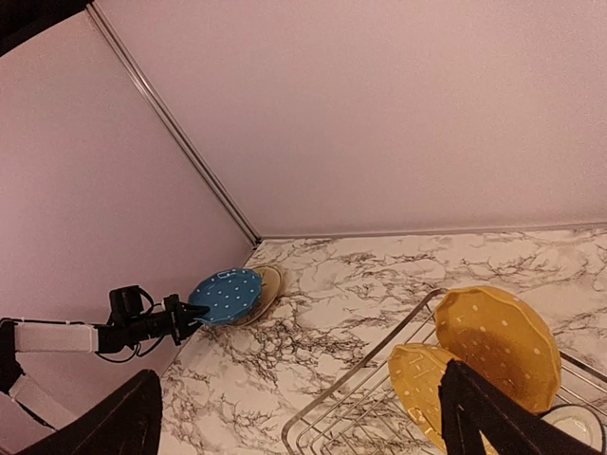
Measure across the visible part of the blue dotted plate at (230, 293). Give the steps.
Real size ≈ 14.6 cm
Edges: (207, 306), (260, 280)
Apparent size = sqrt((260 - 207)^2 + (306 - 280)^2) = 59 px
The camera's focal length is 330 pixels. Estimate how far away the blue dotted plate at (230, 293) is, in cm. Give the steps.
Depth = focal length * real size / apparent size = 330 * 14.6 / 59 = 81.7 cm
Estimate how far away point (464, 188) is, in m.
0.583
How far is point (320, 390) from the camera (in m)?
0.524
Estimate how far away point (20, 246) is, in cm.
58.3
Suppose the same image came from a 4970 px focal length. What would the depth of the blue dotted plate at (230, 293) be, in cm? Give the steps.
Depth = focal length * real size / apparent size = 4970 * 14.6 / 59 = 1229.9 cm
